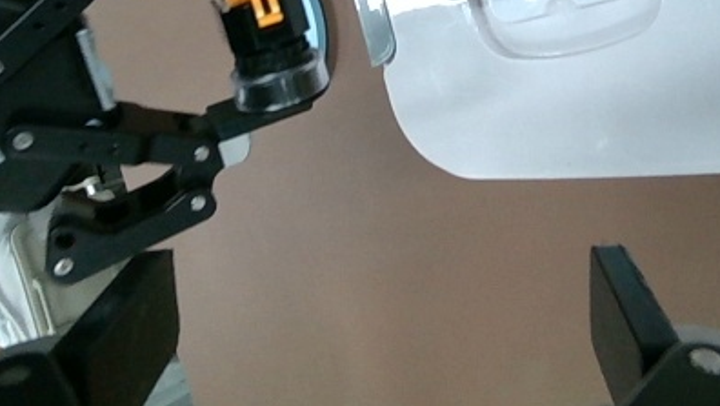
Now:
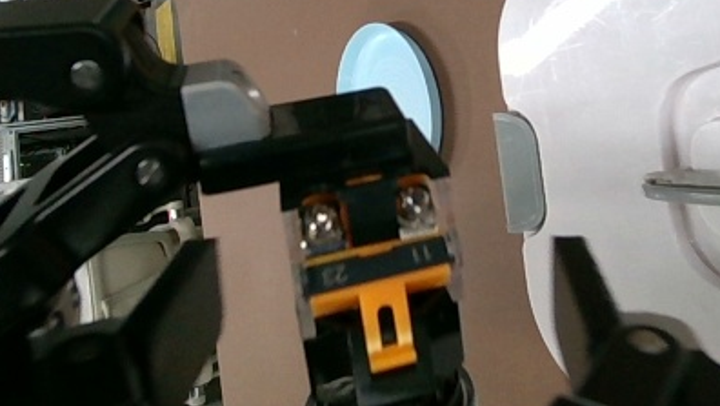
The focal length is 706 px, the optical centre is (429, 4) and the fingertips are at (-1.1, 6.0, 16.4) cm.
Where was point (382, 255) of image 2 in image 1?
out of view
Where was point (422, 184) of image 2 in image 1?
out of view
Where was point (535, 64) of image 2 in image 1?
out of view
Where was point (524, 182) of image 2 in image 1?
[378, 24]
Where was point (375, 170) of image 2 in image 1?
out of view
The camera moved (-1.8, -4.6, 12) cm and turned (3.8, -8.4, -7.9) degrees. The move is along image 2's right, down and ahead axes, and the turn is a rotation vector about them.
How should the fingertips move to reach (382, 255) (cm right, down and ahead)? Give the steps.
Same point in image 1: out of view, so can't triangulate
Depth by eye: about 13.9 cm
Right of the camera = (x - centre x) * depth / focal length = (382 - 429) * 13.9 / 706 = -0.9 cm
Down from the camera = (y - centre y) * depth / focal length = (255 - 4) * 13.9 / 706 = 4.9 cm
From the fingertips = (right, down, depth) - fingertips = (-0.9, 4.9, 13.9) - (-1.1, 6.0, 16.4) = (0.2, -1.1, -2.5) cm
Between the fingers? maybe
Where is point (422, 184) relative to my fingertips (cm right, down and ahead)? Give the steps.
Same point in image 1: out of view, so can't triangulate
Depth by eye: about 14.6 cm
Right of the camera = (x - centre x) * depth / focal length = (422 - 429) * 14.6 / 706 = -0.1 cm
Down from the camera = (y - centre y) * depth / focal length = (184 - 4) * 14.6 / 706 = 3.7 cm
From the fingertips = (right, down, depth) - fingertips = (-0.1, 3.7, 14.6) - (-1.1, 6.0, 16.4) = (1.0, -2.3, -1.8) cm
Between the fingers? no
